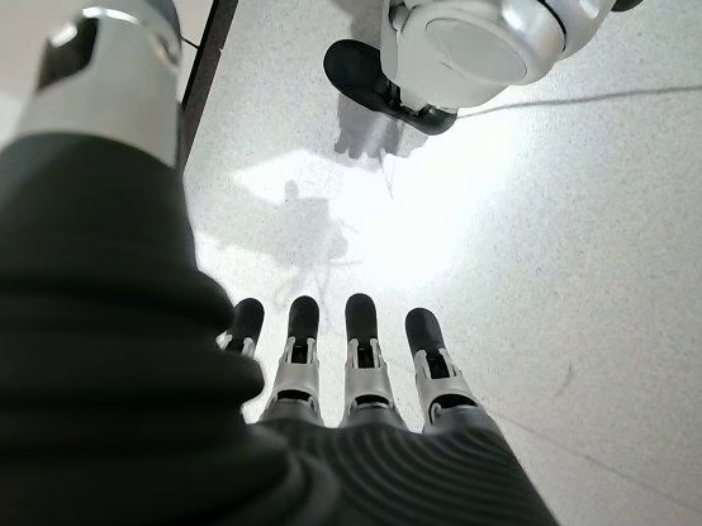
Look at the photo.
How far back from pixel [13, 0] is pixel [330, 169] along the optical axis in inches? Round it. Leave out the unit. 11
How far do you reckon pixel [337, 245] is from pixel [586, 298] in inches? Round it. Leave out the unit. 13
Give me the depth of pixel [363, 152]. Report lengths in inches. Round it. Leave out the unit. 21
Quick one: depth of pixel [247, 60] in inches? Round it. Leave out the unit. 20
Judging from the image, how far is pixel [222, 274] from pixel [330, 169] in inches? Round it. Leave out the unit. 9
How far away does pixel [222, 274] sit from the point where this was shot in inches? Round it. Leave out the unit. 22
